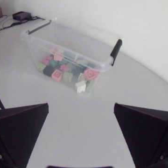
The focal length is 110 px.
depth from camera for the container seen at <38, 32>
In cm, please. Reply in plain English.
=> The container seen at <38, 32> sits 32.4 cm from the camera.
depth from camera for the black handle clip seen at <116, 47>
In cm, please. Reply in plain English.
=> The black handle clip seen at <116, 47> sits 24.9 cm from the camera.
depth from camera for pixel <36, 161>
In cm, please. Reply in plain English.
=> Pixel <36, 161> sits 21.4 cm from the camera.
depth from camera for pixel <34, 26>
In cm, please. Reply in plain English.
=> Pixel <34, 26> sits 30.2 cm from the camera.
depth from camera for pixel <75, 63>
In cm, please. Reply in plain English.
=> Pixel <75, 63> sits 25.2 cm from the camera.
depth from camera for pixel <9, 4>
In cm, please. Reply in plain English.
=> Pixel <9, 4> sits 94.0 cm from the camera.
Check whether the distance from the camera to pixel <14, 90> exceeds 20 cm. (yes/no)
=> yes
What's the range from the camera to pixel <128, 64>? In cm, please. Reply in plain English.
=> The distance from the camera to pixel <128, 64> is 51.0 cm.
